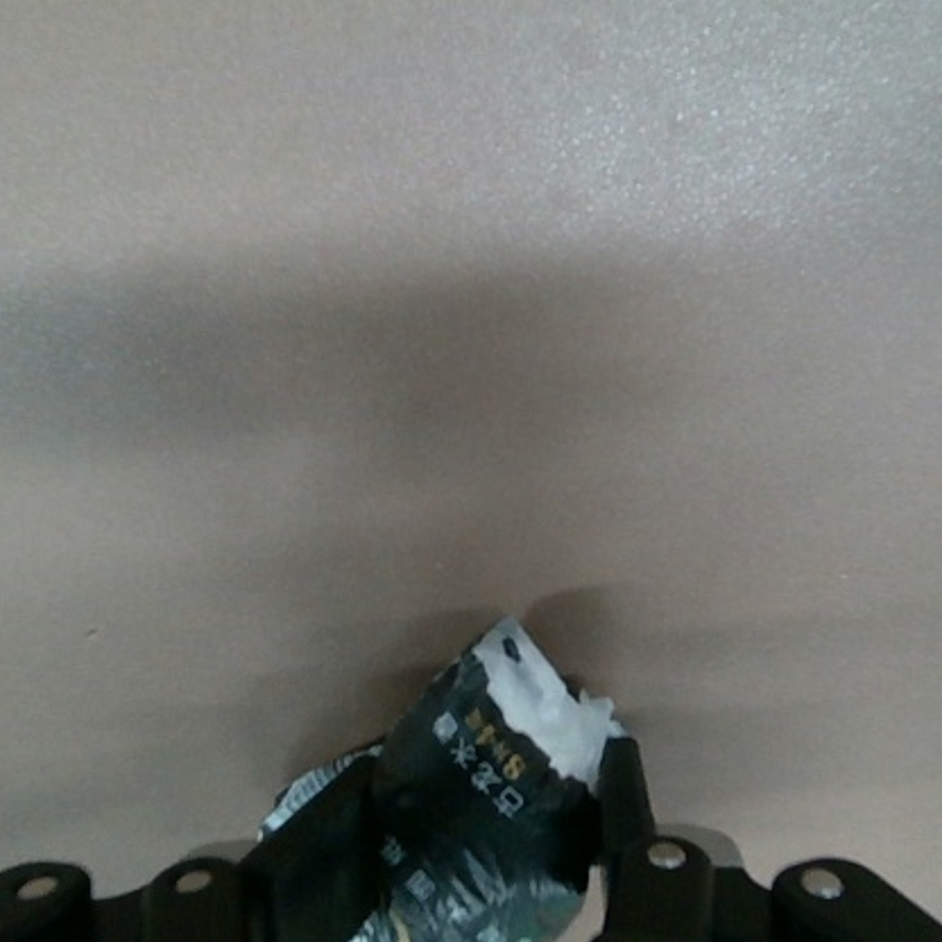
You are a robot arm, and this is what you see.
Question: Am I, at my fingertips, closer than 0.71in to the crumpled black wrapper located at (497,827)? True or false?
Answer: false

